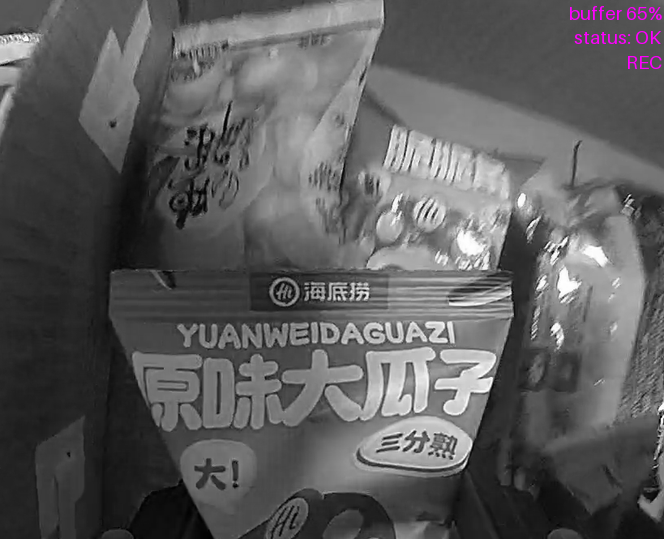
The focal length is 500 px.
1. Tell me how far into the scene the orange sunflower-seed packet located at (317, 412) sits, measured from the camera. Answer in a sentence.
Relative to the camera, the orange sunflower-seed packet located at (317, 412) sits at a depth of 0.09m.
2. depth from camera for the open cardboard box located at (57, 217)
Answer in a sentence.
The open cardboard box located at (57, 217) is at a depth of 0.11m.
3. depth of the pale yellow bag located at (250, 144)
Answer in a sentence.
The depth at the pale yellow bag located at (250, 144) is 0.15m.
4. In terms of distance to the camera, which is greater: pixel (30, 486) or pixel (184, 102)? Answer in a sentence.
Of pixel (30, 486) and pixel (184, 102), the one farther from the camera is pixel (184, 102).
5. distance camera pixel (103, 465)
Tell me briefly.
Along the camera's viewing axis, pixel (103, 465) is 0.16m out.
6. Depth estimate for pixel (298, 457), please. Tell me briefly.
Pixel (298, 457) is at a depth of 0.09m.
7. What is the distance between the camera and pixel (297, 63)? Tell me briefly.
The depth of pixel (297, 63) is 0.15m.
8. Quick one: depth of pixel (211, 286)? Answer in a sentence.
Judging by eye, pixel (211, 286) is 0.08m from the camera.
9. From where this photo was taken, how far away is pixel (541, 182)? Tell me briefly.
Along the camera's viewing axis, pixel (541, 182) is 0.18m out.
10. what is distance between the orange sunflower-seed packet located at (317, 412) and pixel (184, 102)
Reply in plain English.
Straight-line distance, the orange sunflower-seed packet located at (317, 412) to pixel (184, 102): 0.11m.
